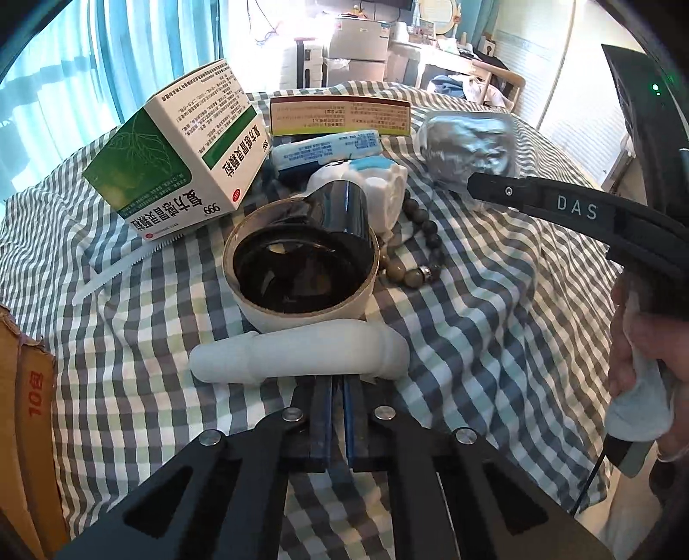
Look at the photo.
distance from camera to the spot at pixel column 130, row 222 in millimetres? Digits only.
136

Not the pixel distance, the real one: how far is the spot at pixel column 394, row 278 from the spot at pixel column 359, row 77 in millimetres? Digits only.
1707

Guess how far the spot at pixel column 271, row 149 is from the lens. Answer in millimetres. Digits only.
164

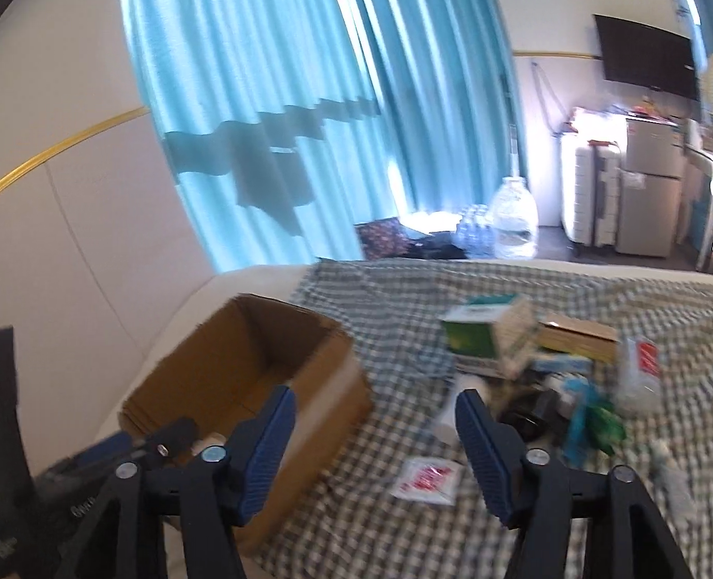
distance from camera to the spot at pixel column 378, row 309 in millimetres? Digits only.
556

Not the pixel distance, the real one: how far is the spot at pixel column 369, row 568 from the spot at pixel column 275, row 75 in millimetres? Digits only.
1513

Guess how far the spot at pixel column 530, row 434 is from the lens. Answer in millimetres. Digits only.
273

